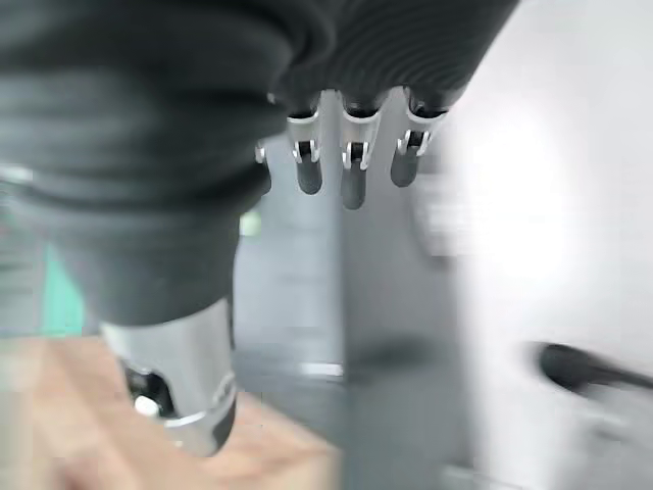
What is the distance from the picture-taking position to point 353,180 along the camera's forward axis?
0.598 feet

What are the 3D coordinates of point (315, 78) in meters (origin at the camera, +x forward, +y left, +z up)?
(0.073, -0.001, 0.041)

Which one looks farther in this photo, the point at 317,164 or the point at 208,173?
the point at 317,164

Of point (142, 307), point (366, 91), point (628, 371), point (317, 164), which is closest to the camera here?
point (142, 307)

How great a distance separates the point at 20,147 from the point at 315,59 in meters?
0.052

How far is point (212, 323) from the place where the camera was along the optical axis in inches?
2.64

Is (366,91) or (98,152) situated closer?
(98,152)

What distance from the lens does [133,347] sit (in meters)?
0.063

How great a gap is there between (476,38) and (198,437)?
0.108 meters

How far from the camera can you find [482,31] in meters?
0.064

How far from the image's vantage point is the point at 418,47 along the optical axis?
6.7cm

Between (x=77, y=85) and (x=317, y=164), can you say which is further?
(x=317, y=164)

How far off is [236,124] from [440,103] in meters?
0.086

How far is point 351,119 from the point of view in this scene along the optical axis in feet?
0.466

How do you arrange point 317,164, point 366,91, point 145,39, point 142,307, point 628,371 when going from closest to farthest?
point 145,39 → point 142,307 → point 366,91 → point 317,164 → point 628,371

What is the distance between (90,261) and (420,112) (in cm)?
12.3

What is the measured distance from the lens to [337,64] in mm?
69

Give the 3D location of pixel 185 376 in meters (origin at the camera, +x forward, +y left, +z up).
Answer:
(0.069, 0.027, -0.025)

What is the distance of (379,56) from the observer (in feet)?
0.223

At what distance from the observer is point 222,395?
7.6 cm

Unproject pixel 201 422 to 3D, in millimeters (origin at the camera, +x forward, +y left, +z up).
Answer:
(76, 26, -38)

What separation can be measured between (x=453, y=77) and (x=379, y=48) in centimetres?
2.3
